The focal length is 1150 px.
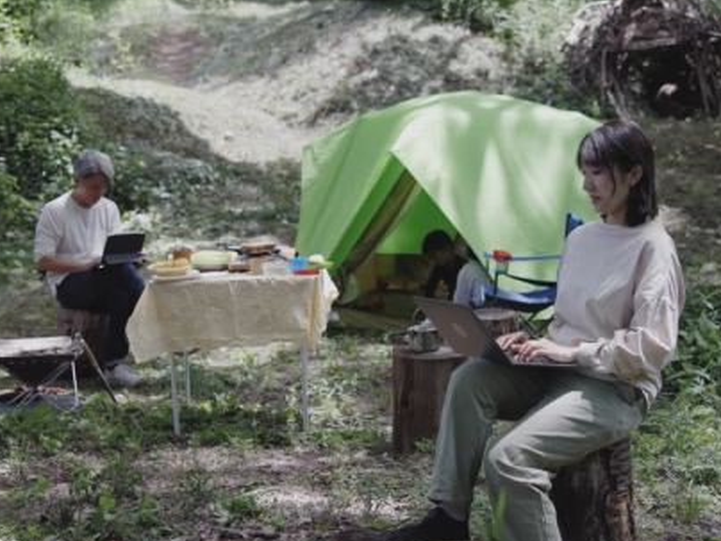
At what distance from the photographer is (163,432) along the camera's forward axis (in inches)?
225

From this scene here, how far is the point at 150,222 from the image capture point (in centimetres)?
1094

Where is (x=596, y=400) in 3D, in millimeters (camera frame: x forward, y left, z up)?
(3397, -693, -382)

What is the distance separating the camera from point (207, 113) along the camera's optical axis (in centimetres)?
1448

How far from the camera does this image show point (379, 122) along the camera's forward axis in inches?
308

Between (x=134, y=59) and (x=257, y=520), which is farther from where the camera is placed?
(x=134, y=59)

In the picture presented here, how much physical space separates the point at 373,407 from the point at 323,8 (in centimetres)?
1293

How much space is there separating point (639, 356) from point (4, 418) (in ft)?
11.6

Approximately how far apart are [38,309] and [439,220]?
10.2 ft

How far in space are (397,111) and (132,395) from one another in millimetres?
2677

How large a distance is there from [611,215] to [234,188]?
8845 millimetres

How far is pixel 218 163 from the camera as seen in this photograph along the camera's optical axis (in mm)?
12789

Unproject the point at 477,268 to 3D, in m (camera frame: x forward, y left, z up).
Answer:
(6.84, -0.69, 0.01)

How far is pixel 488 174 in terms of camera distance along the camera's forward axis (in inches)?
291

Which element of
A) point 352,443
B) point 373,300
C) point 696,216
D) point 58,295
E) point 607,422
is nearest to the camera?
point 607,422

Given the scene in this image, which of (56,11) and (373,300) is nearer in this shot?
(373,300)

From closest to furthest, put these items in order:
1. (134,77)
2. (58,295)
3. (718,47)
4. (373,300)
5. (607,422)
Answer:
(607,422) → (58,295) → (373,300) → (718,47) → (134,77)

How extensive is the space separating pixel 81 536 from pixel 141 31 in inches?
699

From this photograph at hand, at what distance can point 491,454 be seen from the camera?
3.30 m

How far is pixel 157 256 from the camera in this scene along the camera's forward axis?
32.4ft

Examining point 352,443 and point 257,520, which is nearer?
point 257,520

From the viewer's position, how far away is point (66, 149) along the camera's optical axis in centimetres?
1167

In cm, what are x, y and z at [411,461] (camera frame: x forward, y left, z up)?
(522, -23, -87)
